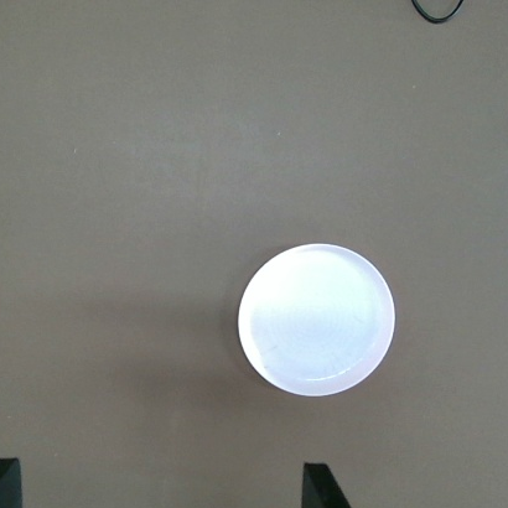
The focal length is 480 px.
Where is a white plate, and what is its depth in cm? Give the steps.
Position in the image: (316, 312)
Opposite edges: (238, 320), (394, 320)
Size in the image = 394 − 238 = 156 px
Physical size ≈ 18.5 cm
Depth = focal length × physical size / size in the image = 480 × 18.5 / 156 = 56.9 cm
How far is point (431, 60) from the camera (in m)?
0.536
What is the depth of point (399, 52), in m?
0.536
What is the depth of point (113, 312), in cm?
59.9
